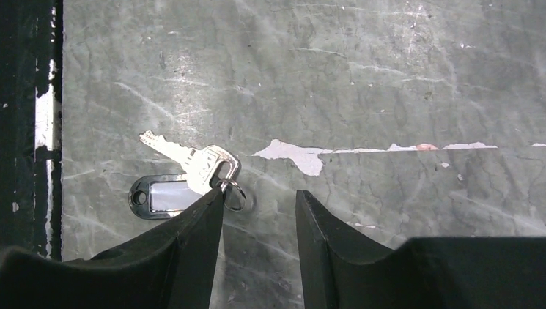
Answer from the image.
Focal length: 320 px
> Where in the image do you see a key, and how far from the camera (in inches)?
(x=189, y=157), 6.3 inches
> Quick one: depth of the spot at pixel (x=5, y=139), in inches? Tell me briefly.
It's about 6.5 inches away.
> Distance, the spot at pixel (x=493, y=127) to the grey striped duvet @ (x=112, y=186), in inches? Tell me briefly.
I can't see the grey striped duvet here.
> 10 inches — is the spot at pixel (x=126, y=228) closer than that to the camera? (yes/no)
Yes.
